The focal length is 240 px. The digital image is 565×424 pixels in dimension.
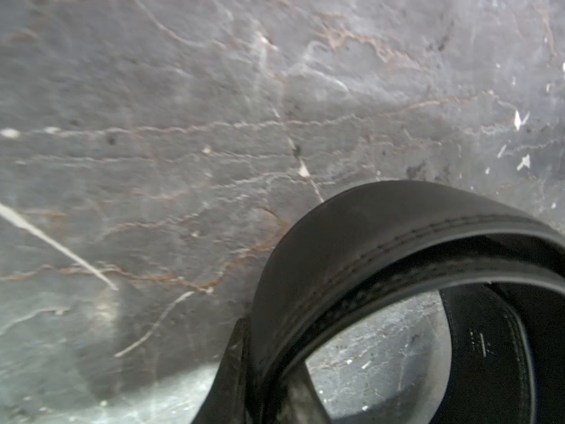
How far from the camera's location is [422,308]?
0.128 metres

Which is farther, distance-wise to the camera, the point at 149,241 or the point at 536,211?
the point at 536,211

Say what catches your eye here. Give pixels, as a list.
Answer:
- black belt [402,235]

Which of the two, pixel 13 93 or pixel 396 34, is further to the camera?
pixel 396 34

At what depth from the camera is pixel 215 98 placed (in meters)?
0.073

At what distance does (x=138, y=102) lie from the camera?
0.065 m

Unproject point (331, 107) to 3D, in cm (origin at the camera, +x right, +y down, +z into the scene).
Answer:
(1.8, -3.6, 8.8)

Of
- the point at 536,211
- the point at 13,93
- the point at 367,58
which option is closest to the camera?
the point at 13,93

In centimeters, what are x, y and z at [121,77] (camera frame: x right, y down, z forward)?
(-4.6, -3.6, 6.2)

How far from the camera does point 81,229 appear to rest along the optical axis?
0.066 meters

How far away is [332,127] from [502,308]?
0.105 meters

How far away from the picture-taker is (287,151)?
8.5 cm

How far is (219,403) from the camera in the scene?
5.4 centimetres

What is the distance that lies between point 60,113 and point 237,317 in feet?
0.267

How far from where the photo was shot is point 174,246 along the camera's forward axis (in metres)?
0.076

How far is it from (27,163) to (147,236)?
3.5 cm

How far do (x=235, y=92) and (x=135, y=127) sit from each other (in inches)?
1.26

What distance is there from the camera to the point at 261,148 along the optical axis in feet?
0.267
